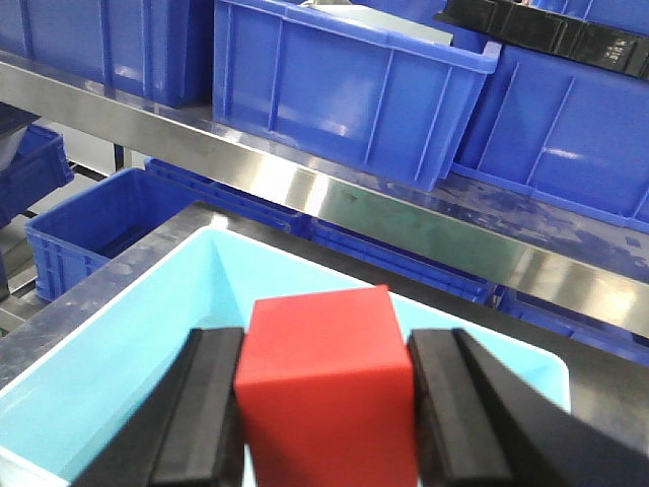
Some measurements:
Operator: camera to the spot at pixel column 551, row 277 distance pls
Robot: It's roughly 52.9 centimeters from the lens.
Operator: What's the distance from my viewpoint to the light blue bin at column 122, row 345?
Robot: Roughly 37.7 centimeters.
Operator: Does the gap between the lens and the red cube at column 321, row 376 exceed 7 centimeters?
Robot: Yes
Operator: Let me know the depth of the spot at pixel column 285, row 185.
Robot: 59.7 centimeters or so.
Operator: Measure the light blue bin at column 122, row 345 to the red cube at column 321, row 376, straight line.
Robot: The distance is about 32.8 centimeters.
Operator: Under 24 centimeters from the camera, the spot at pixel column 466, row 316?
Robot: No
